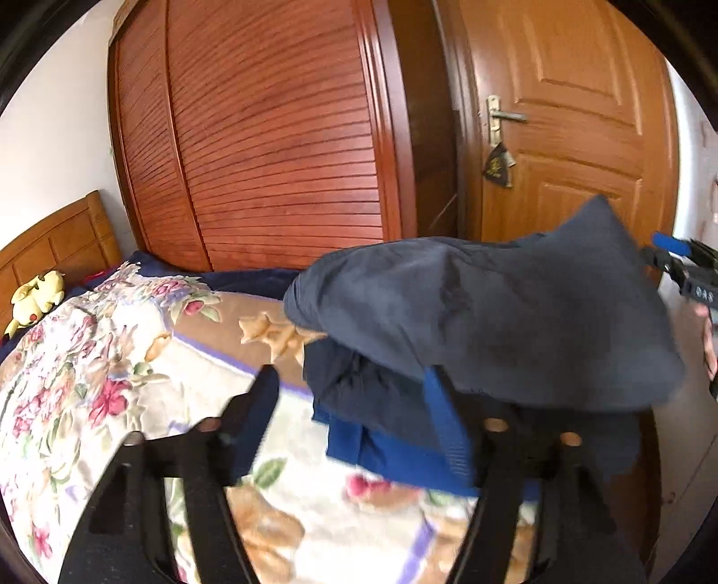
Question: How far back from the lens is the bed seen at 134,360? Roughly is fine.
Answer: That's 47 centimetres.

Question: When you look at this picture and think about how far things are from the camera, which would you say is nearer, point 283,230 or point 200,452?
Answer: Point 200,452, I think.

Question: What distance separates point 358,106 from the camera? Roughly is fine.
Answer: It's about 38 centimetres away.

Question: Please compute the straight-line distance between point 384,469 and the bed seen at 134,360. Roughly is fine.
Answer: About 57 centimetres, straight-line.

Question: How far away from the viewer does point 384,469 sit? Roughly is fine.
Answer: It's roughly 24 centimetres from the lens.

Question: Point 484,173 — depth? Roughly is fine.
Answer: Maybe 72 centimetres.

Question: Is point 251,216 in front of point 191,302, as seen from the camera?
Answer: No

